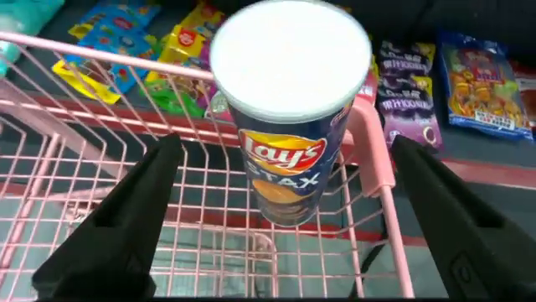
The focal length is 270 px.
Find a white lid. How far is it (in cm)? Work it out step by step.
Position in the image: (291, 53)
Edge pixels: (210, 61), (369, 61)
Apparent size = 369 - 210 = 159 px
True size ≈ 7.0 cm
Distance from the camera = focal length · true size / apparent size = 270 · 7.0 / 159 = 11.9 cm
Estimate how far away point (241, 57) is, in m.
0.121
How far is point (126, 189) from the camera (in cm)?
9.2
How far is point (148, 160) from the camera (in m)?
0.106
